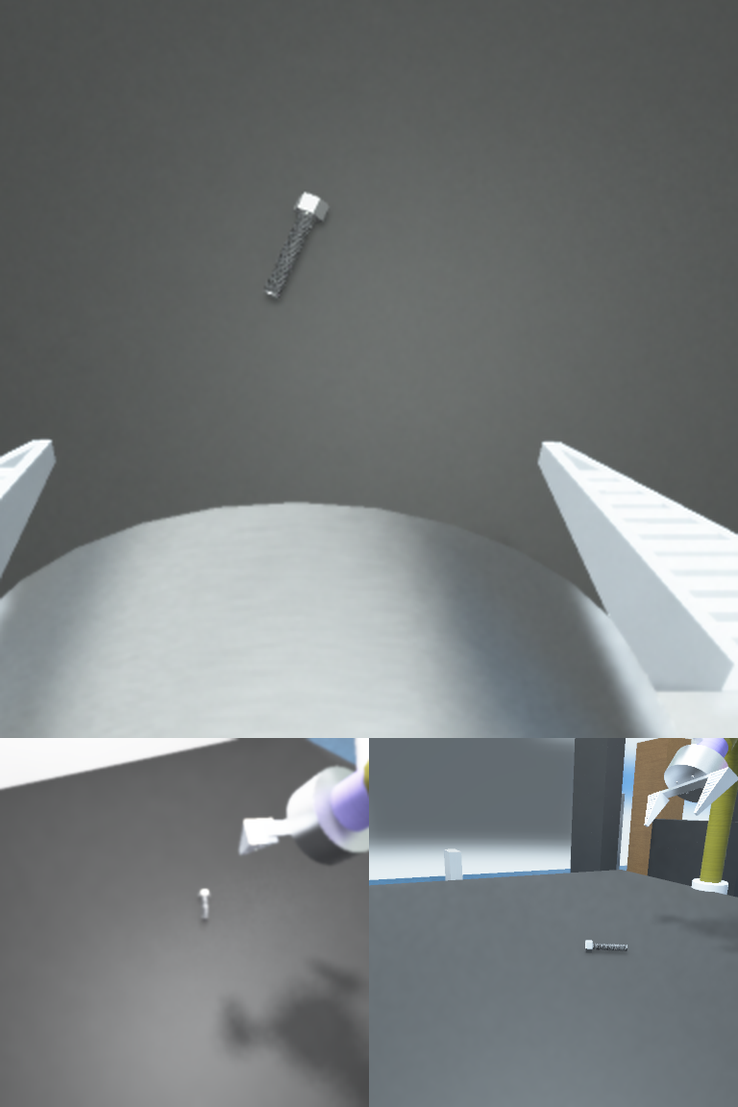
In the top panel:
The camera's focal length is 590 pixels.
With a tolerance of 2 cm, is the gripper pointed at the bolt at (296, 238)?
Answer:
Yes
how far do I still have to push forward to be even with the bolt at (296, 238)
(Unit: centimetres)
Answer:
About 20.5 cm
